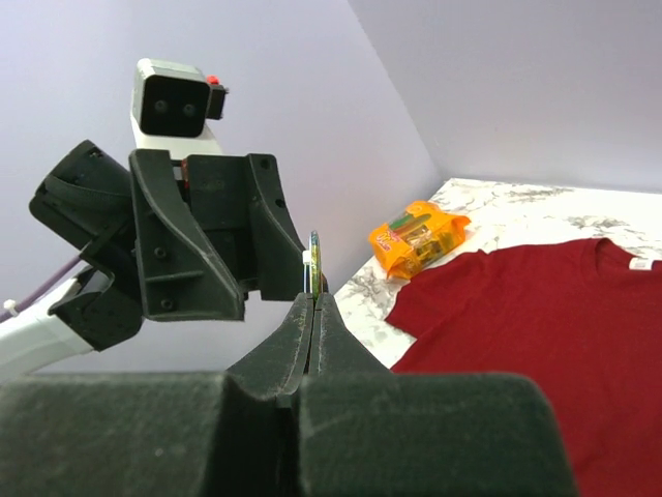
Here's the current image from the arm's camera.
the surface at x=578, y=171 z distance from camera = 71.7cm.
distance between the surface at x=601, y=241 and the surface at x=209, y=354 = 72.6cm.
distance camera to the surface at x=613, y=128 = 61.5cm.
depth of the surface at x=634, y=344 = 47.9cm.
the surface at x=168, y=154 depth estimate = 24.5cm.
sensor-to-surface at x=601, y=241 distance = 60.1cm.
camera depth of the surface at x=537, y=26 = 59.1cm.
the surface at x=613, y=128 ↔ the surface at x=578, y=171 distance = 11.2cm.
